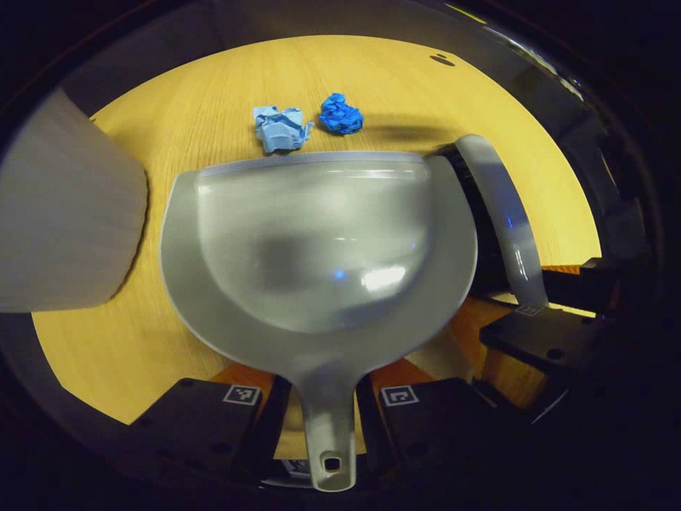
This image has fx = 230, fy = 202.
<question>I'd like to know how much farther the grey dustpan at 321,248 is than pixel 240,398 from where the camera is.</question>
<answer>7.2 cm</answer>
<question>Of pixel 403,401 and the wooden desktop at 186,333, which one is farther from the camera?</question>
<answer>the wooden desktop at 186,333</answer>
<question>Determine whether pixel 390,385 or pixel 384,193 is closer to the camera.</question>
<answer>pixel 390,385</answer>
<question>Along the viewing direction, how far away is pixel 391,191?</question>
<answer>13.6 cm</answer>
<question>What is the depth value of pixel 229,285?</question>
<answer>12.8 cm</answer>
